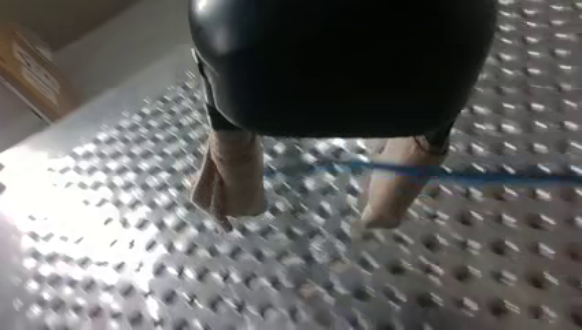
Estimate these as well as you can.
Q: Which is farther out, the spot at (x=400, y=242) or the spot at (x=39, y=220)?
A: the spot at (x=39, y=220)
